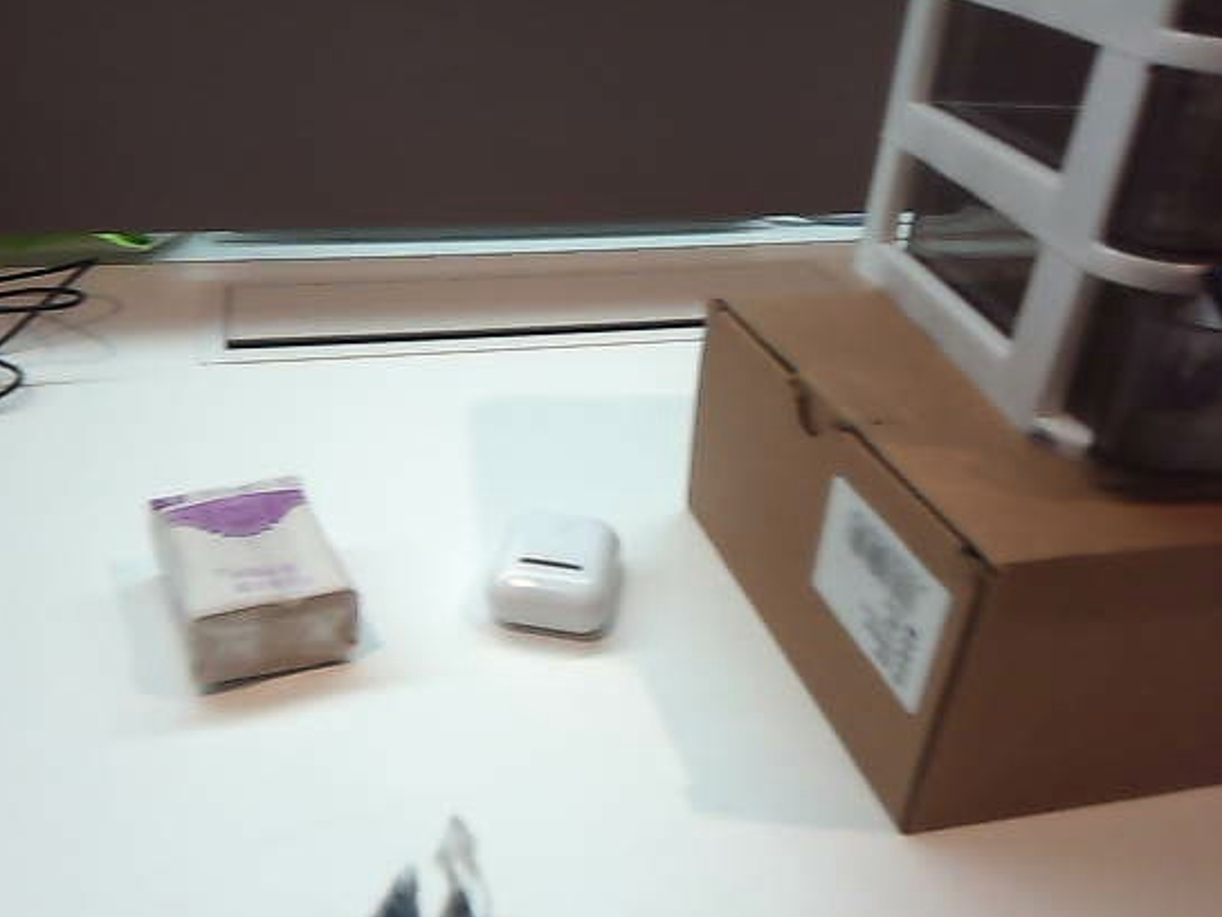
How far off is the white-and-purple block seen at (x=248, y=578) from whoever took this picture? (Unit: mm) It's 319 millimeters away.
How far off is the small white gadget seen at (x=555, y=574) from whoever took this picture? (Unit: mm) It's 334 millimeters away.
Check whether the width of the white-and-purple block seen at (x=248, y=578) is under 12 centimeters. yes
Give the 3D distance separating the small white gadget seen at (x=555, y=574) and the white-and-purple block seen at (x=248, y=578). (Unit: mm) Around 98 millimeters.
